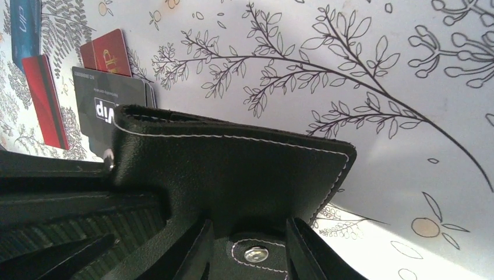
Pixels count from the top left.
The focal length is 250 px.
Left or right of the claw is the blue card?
left
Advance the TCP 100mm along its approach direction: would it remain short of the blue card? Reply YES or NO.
YES
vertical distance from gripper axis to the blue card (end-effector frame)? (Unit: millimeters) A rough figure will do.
54 up
